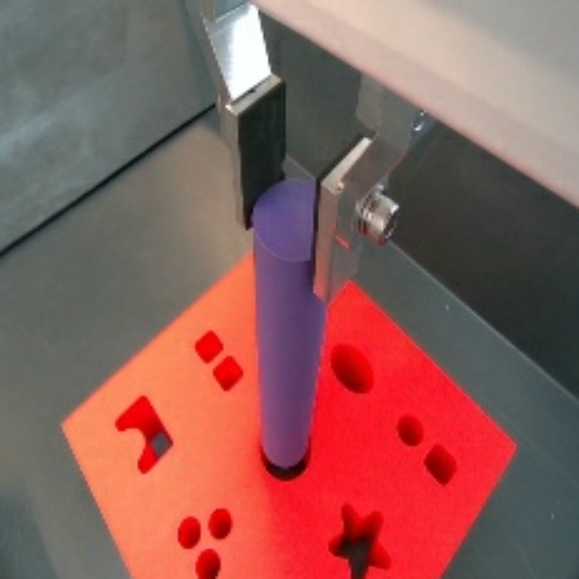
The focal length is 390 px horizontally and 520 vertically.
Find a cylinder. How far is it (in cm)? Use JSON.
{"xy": [292, 319], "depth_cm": 16.0}
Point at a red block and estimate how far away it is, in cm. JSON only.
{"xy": [402, 467], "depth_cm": 26.1}
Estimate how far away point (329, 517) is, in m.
0.248
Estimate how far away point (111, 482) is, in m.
0.262
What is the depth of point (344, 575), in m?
0.233
